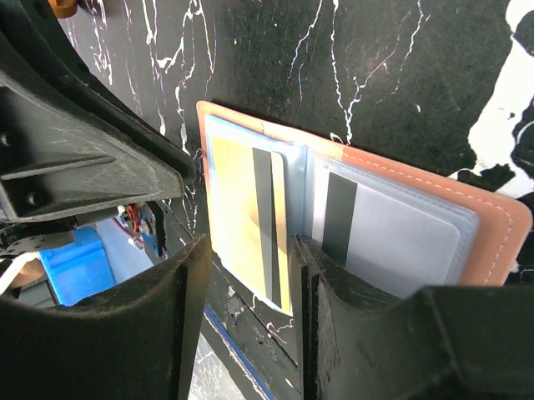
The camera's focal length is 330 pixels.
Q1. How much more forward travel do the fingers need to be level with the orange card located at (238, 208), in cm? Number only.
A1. 3.0

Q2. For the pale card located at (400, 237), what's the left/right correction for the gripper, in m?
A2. 0.051 to the right

